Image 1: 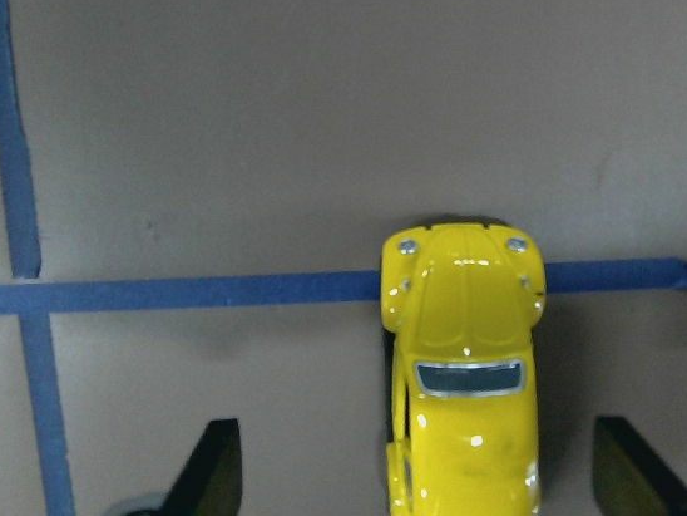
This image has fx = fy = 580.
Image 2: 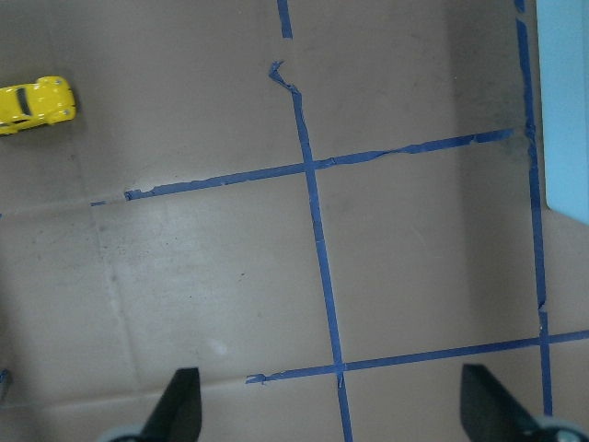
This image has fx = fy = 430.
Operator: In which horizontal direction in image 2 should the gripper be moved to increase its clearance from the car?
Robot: right
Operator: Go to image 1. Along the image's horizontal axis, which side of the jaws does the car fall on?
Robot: right
